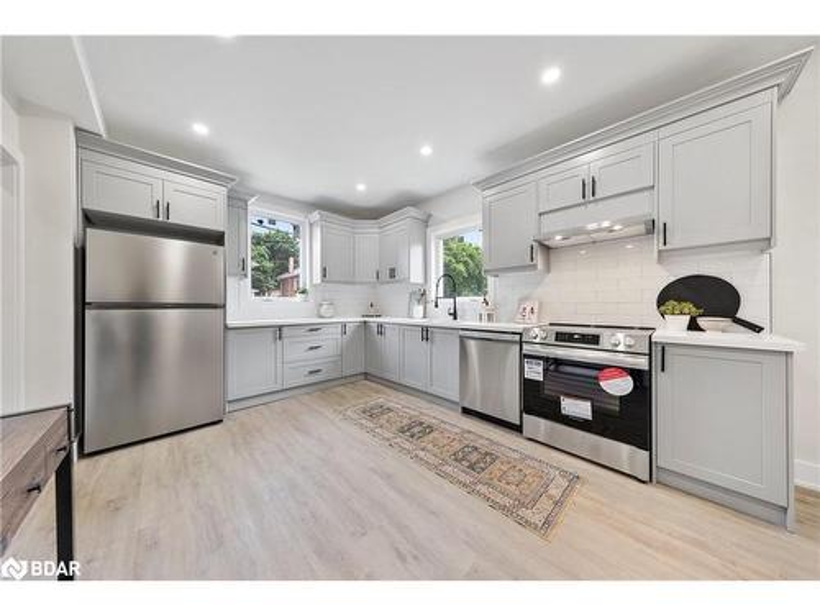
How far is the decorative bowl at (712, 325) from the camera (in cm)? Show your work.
Edge pixels: (696, 322), (731, 323)
Real span ~ 22.0 cm
Apparent span = sqrt((731 - 696)**2 + (323 - 322)**2) = 35 px
Focal length ~ 300 px
Depth = focal length * real span / apparent span = 300 * 22.0 / 35 = 188.6 cm
